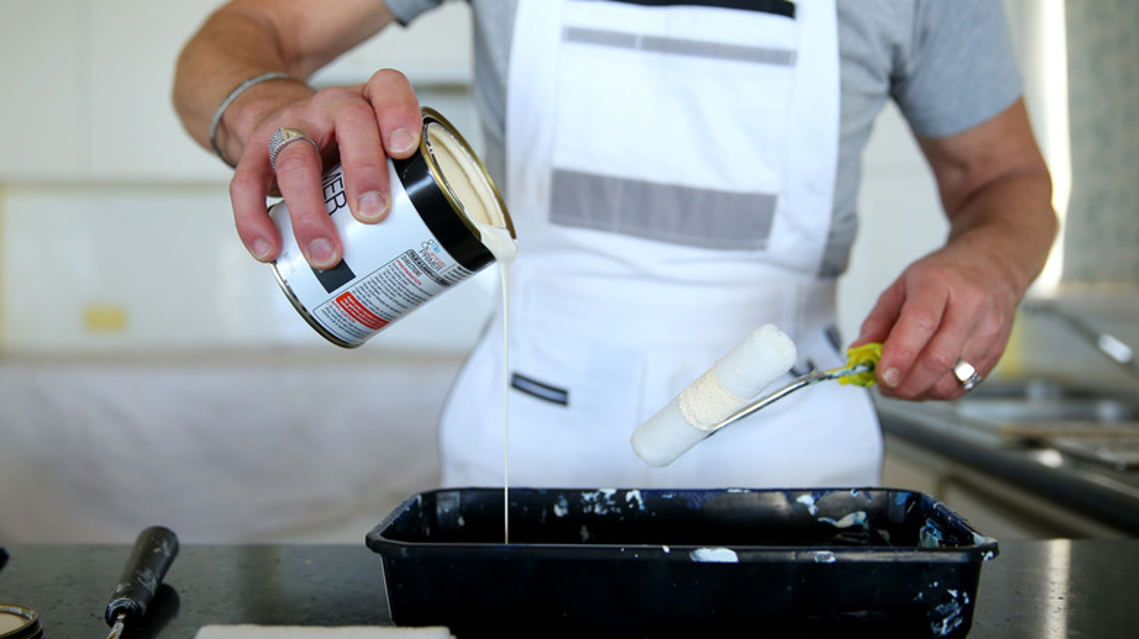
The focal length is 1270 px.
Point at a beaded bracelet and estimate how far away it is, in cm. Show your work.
Location: (231, 101)
Opposite edges: (211, 146), (275, 72)
Apparent span = sqrt((275 - 211)^2 + (146 - 72)^2) = 98 px
Real span ≈ 5.8 cm
Depth = focal length * real span / apparent span = 1270 * 5.8 / 98 = 75.2 cm
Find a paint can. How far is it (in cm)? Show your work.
Location: (400, 242)
Opposite edges: (301, 315), (485, 169)
Apparent span = sqrt((485 - 301)^2 + (315 - 169)^2) = 235 px
Real span ≈ 11.7 cm
Depth = focal length * real span / apparent span = 1270 * 11.7 / 235 = 63.2 cm
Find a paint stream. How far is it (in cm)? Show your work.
Location: (504, 263)
Opposite edges: (498, 228), (507, 543)
Apparent span = sqrt((507 - 498)^2 + (543 - 228)^2) = 315 px
Real span ≈ 15.9 cm
Depth = focal length * real span / apparent span = 1270 * 15.9 / 315 = 64.1 cm
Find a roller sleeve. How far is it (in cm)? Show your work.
Location: (714, 396)
Opposite edges: (640, 457), (789, 337)
Apparent span = sqrt((789 - 640)^2 + (457 - 337)^2) = 191 px
Real span ≈ 10.1 cm
Depth = focal length * real span / apparent span = 1270 * 10.1 / 191 = 67.2 cm
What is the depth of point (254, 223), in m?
0.631
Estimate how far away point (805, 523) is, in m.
0.697
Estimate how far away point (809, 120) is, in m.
0.884
